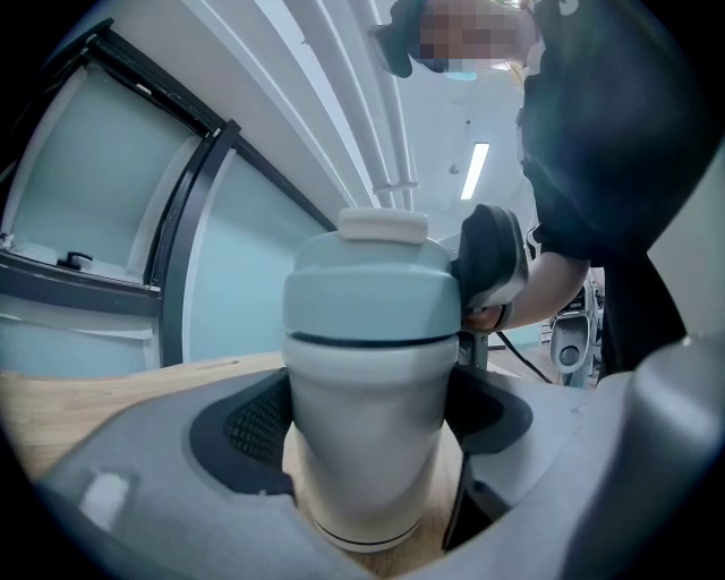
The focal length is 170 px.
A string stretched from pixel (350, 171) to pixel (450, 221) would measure 3.1 meters.
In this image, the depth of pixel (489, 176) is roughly 2.5 meters.
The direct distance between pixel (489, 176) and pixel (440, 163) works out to 1.2 meters.
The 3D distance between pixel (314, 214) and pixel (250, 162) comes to 0.7 meters.
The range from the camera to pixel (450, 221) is 3.5 meters.
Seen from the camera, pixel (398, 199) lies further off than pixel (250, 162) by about 1.0 meters.
